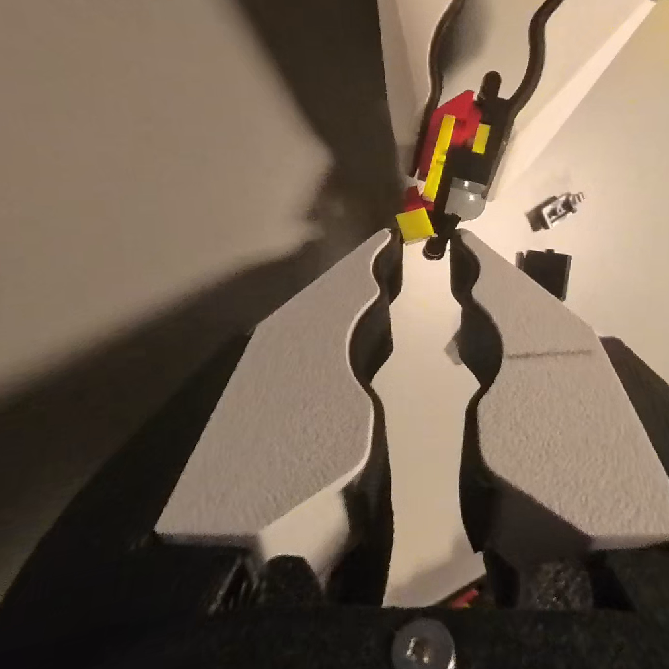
Quick one: depth of the spot at pixel [242, 77]? 5.7in
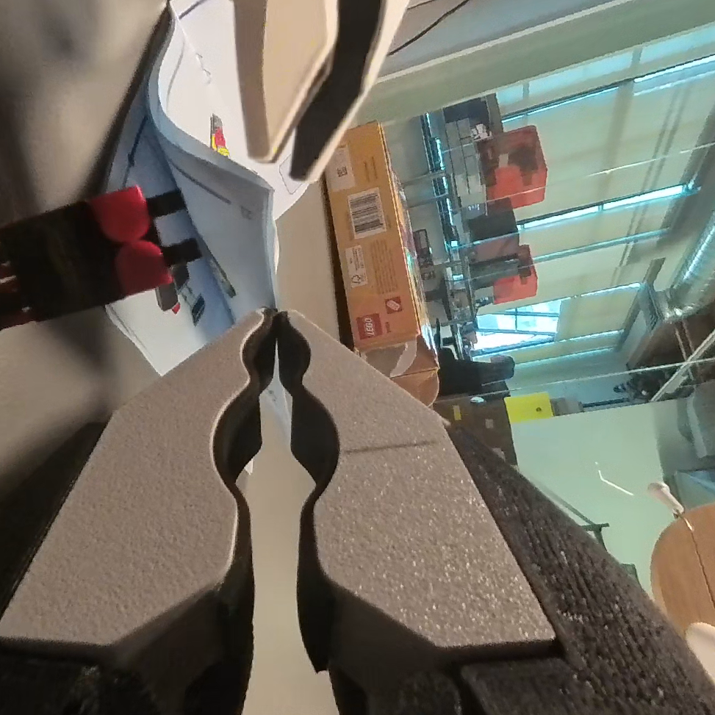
Quick one: depth of the spot at pixel [244, 392]? 4.0in
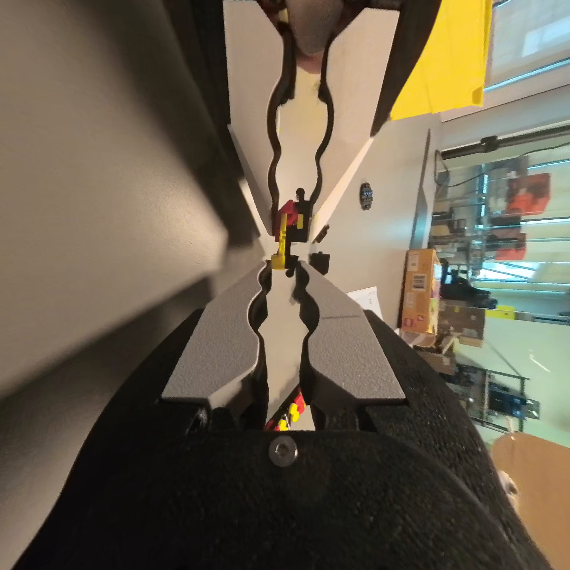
Quick one: depth of the spot at pixel [55, 180]? 3.3in
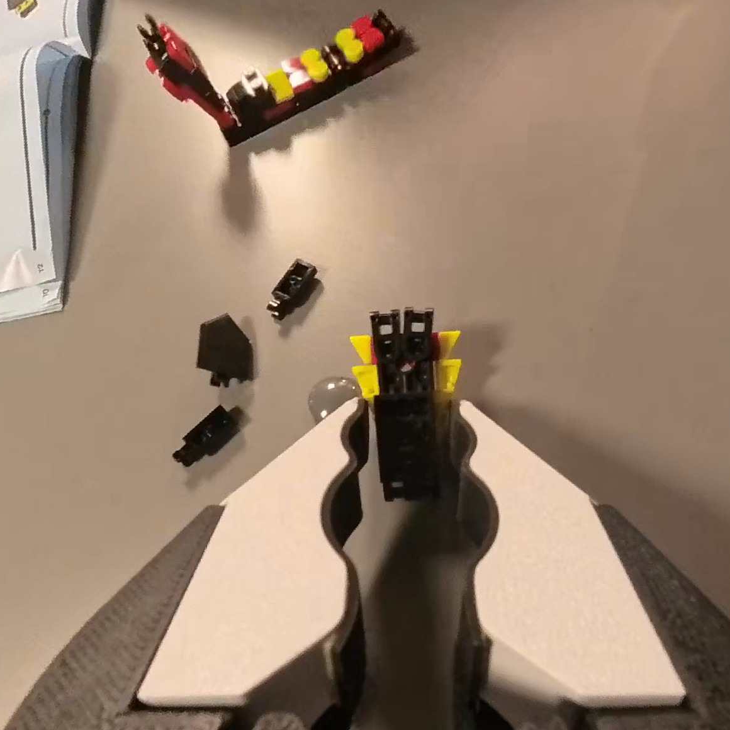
Quick one: depth of the spot at pixel [99, 578]? 6.1in
